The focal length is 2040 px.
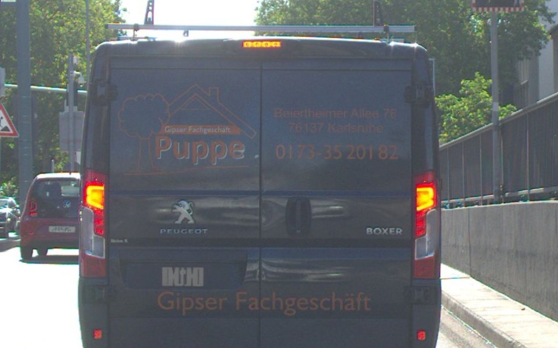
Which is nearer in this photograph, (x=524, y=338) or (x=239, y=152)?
(x=239, y=152)

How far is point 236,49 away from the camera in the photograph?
36.1 feet

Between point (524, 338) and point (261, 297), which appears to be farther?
point (524, 338)

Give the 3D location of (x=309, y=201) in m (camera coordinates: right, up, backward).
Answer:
(0.17, -0.15, -10.94)

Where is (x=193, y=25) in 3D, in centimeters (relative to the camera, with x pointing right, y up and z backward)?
(-47, 82, -1140)

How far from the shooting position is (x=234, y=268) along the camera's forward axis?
1102 cm

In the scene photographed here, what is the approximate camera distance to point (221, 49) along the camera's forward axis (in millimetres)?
10969

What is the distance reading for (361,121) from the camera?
36.2ft

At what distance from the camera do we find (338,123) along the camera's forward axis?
36.1ft

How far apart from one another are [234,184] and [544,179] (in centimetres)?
1110

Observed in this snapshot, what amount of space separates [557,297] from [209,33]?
7464 mm

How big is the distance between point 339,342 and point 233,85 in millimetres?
1494

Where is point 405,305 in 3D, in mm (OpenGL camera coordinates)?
(682, -706, -11018)

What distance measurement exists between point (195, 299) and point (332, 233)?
32.3 inches

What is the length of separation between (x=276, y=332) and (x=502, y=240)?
1184cm

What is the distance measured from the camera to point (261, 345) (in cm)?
1103

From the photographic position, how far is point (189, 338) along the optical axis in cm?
1102

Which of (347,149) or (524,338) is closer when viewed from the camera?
(347,149)

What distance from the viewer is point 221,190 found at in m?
11.0

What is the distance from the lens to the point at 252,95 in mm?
11024

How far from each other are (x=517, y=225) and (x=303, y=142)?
1037 cm
